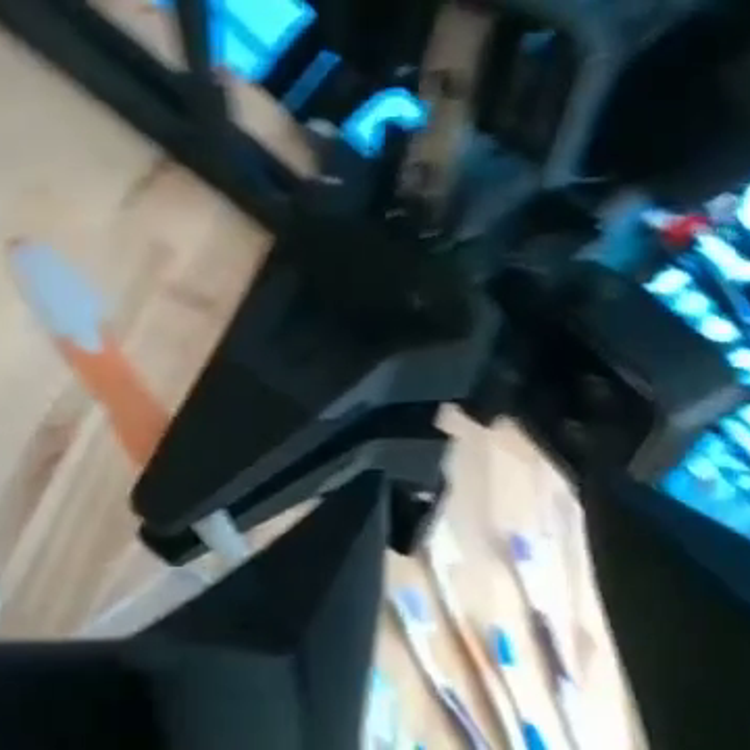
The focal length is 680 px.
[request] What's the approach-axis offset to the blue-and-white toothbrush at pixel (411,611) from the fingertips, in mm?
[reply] About 244 millimetres.
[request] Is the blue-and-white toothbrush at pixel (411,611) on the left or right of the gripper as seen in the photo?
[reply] Left.
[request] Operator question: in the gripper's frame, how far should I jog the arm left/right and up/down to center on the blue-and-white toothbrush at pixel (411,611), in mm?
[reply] Left: 24 millimetres, down: 228 millimetres.
